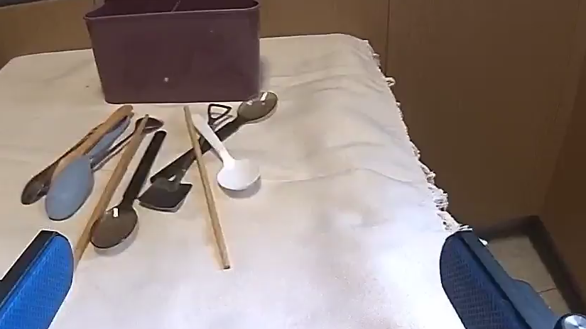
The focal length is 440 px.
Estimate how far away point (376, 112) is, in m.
0.424
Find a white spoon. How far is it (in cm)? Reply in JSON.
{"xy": [236, 176], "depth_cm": 34.8}
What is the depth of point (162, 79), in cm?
46.5
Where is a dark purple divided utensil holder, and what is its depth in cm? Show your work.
Pixel: (161, 48)
Edge pixels: (93, 51), (258, 43)
Apparent span = sqrt((258 - 93)^2 + (51 - 43)^2) = 165 px
Physical span ≈ 17.8 cm
Distance from the camera = focal length * physical span / apparent span = 440 * 17.8 / 165 = 47.5 cm
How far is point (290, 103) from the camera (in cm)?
45.9
